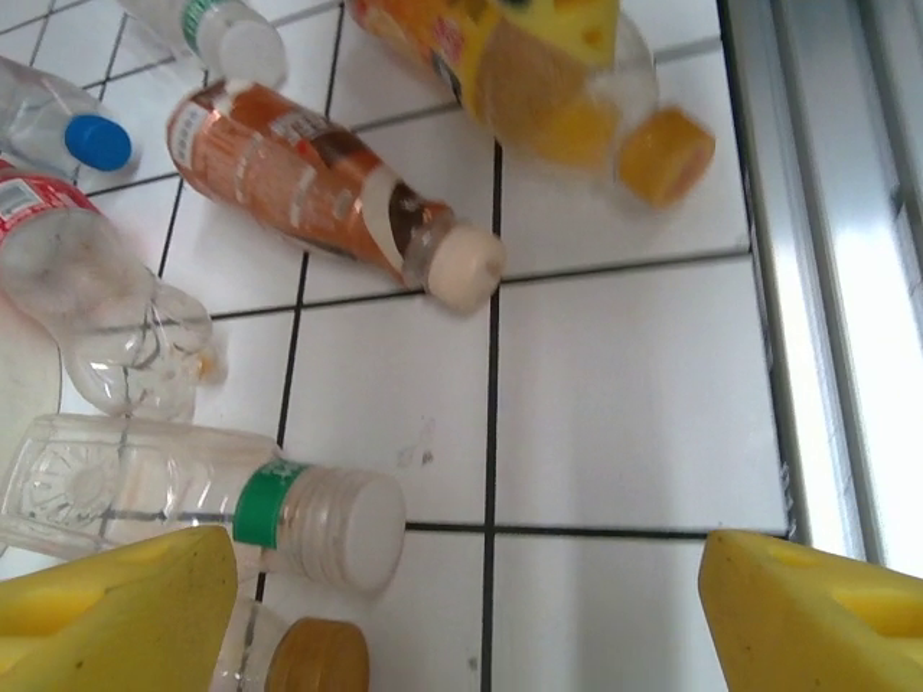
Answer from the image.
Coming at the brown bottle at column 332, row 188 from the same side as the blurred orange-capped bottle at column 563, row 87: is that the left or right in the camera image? Right.
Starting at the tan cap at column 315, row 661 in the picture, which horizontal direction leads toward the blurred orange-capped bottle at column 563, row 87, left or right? Right.
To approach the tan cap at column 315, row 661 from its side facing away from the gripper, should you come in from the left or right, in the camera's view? Left.
